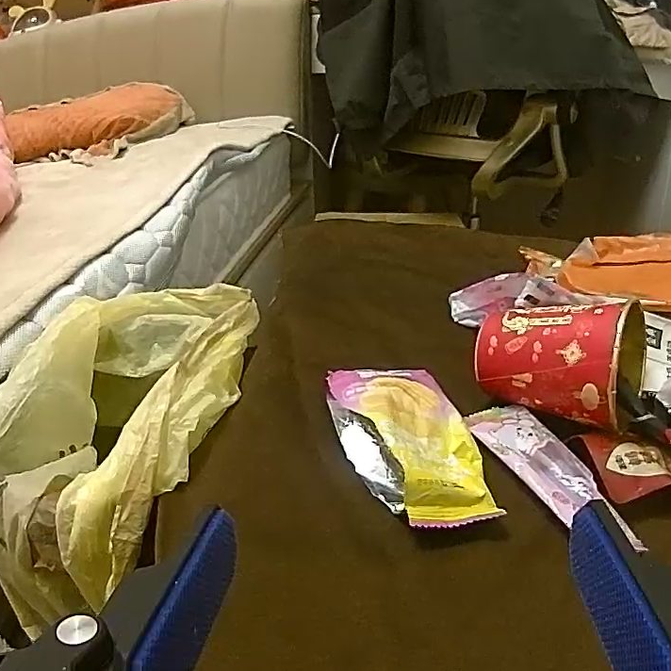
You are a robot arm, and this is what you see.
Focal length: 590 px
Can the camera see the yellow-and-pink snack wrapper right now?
Yes.
